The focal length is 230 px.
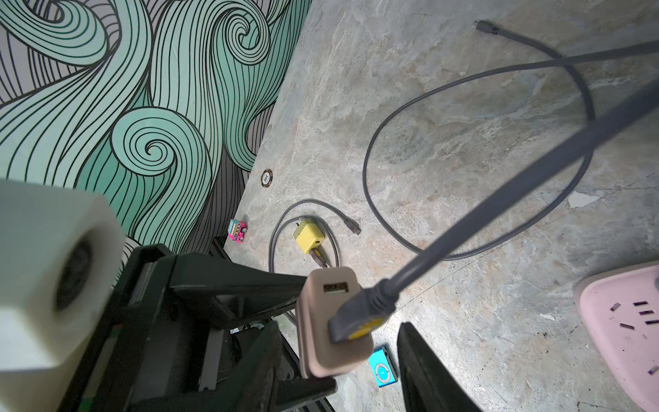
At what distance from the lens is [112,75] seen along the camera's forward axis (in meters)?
0.383

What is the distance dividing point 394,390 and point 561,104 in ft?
1.210

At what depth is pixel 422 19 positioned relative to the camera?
35.4 cm

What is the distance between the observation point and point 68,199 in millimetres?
63

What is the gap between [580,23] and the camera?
0.244m

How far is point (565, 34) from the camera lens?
25.0cm

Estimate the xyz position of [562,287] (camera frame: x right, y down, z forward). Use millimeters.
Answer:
(221, 76, 225)

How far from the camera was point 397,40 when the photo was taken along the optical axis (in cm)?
37.6

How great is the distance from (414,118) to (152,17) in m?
0.461

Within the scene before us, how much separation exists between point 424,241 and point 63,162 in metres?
0.591

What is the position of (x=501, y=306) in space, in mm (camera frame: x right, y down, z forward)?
(180, 104, 251)

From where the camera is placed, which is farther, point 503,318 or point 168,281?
point 503,318

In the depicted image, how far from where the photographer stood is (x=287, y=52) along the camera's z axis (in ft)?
1.847

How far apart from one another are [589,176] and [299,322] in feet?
0.980

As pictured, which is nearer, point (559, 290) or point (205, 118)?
point (559, 290)

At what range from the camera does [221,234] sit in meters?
0.647

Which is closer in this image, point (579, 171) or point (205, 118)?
point (579, 171)

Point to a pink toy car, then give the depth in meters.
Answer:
[237,231], 0.545 meters

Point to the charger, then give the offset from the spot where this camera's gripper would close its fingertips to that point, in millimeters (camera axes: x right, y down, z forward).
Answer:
(331, 320), offset (-2, -5, 2)
